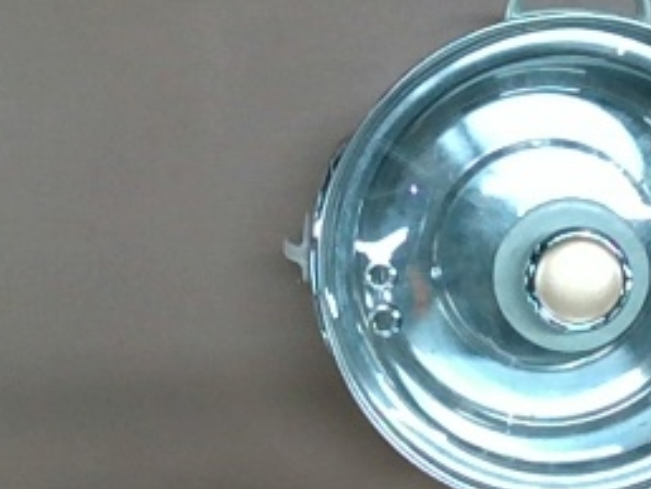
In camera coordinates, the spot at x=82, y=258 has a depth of 62.7 centimetres.
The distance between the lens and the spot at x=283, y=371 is 61.5 centimetres.
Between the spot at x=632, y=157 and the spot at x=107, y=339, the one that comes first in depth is the spot at x=632, y=157.
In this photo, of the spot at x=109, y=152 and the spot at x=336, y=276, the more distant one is the spot at x=109, y=152.
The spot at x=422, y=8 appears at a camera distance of 59.1 centimetres.
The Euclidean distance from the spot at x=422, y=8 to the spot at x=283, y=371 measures 23.7 centimetres.
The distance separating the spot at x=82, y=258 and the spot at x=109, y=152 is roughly 6.8 centimetres.
